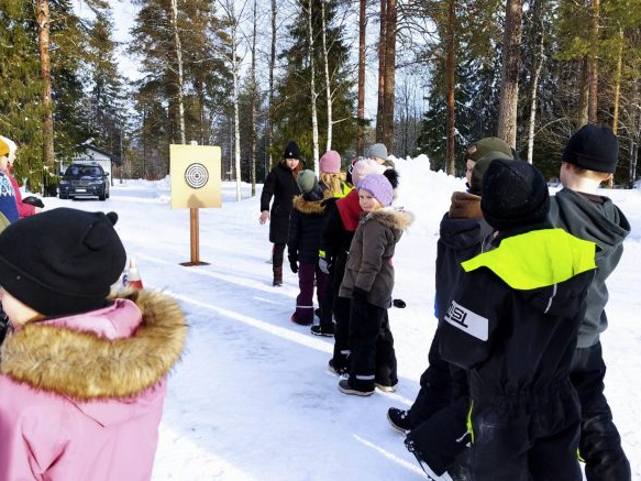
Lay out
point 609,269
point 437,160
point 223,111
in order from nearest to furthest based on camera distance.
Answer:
1. point 609,269
2. point 223,111
3. point 437,160

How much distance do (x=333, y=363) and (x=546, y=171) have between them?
3461cm

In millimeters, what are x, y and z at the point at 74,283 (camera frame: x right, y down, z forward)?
(-652, 114, 1401)

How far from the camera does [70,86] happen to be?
3338cm

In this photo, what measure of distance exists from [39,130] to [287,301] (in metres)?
19.5

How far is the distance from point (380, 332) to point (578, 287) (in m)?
2.19

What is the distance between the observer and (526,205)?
2.09 meters

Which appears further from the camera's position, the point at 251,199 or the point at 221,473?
the point at 251,199

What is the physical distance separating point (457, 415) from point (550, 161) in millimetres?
35746

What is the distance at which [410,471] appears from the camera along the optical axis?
304cm

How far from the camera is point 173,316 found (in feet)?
5.36

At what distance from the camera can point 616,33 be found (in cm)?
1818

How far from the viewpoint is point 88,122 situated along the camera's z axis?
169 feet

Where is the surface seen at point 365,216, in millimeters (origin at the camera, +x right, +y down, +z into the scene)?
(342, -183, 4005)

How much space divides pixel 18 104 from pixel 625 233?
24151 millimetres

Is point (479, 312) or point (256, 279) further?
point (256, 279)

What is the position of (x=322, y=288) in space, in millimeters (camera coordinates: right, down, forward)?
(25, 540, 5910)

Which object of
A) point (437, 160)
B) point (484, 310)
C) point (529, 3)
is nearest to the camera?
point (484, 310)

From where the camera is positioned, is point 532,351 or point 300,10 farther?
point 300,10

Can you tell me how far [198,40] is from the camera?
957 inches

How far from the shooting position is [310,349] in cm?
507

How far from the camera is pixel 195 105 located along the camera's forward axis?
2627 centimetres

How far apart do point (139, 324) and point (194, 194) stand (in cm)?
785
